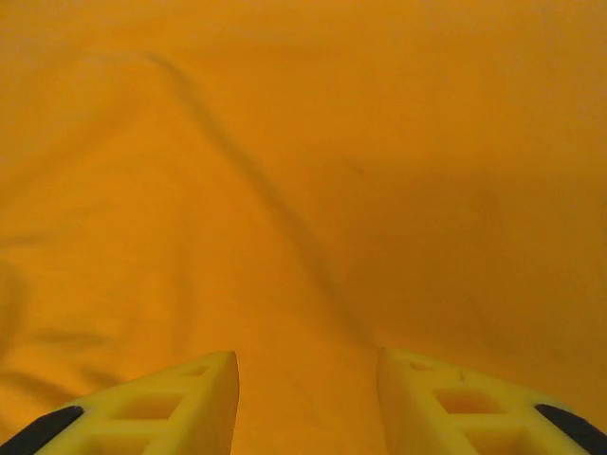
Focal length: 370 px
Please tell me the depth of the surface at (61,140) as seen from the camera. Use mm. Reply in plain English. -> Around 233 mm.
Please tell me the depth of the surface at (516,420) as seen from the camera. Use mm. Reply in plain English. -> Around 59 mm.
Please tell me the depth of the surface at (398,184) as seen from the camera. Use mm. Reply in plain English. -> Around 200 mm.
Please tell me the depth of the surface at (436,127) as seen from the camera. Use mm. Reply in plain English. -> Around 206 mm.
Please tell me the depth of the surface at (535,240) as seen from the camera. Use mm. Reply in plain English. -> Around 181 mm.
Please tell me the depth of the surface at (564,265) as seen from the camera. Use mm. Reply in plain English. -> Around 177 mm.
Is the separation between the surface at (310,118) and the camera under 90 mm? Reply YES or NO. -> NO
